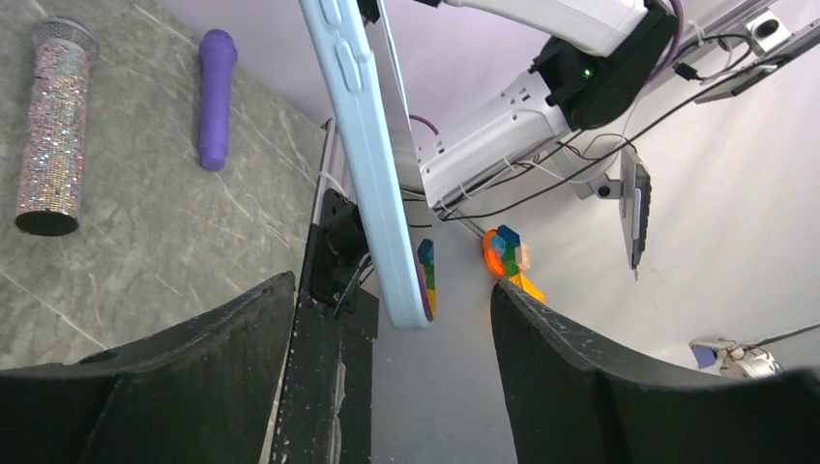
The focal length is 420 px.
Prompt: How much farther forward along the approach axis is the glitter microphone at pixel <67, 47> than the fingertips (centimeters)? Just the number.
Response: 29.3

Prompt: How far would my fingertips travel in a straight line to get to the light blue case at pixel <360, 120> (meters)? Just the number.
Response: 0.067

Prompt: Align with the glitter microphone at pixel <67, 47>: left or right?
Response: left

